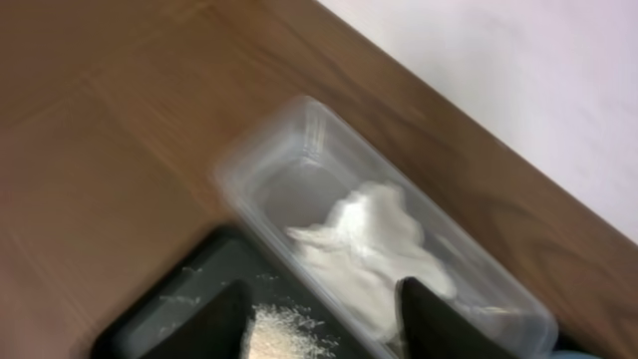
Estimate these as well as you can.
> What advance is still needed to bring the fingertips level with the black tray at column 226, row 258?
Around 23.1 centimeters forward.
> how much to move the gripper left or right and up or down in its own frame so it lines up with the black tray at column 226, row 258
Move the gripper 11.1 centimeters left and 17.9 centimeters down.
